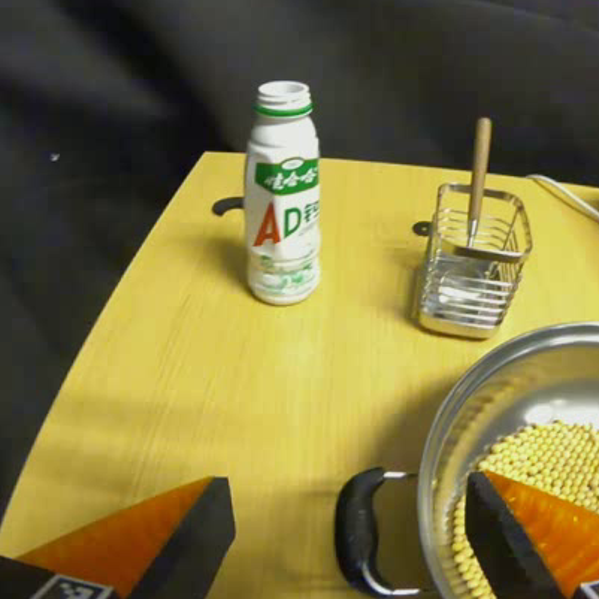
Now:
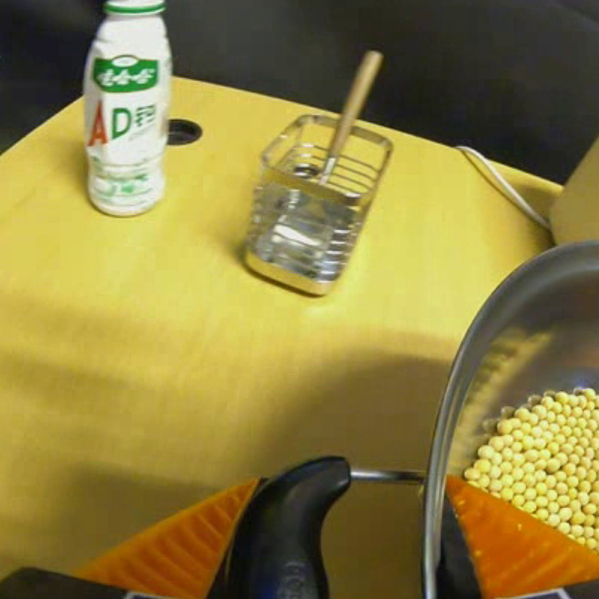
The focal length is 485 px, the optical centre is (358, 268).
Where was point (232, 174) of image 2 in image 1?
[364, 244]
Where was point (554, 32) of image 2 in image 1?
[586, 54]
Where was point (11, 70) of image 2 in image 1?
[76, 167]
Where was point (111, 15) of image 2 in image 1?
[268, 119]
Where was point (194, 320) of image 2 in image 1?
[403, 383]
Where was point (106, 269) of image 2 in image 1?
[305, 354]
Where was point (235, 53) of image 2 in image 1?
hidden
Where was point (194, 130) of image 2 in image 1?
hidden
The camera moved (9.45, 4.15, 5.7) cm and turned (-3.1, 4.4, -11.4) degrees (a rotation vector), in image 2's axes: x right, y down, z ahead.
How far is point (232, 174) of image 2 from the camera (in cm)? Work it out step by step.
Match in image 1: (364, 244)
Lens distortion: too large to triangulate
Depth ~ 42.7 cm
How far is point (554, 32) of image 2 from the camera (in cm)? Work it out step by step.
Match in image 1: (586, 54)
Lens distortion: too large to triangulate
Depth ~ 54.9 cm
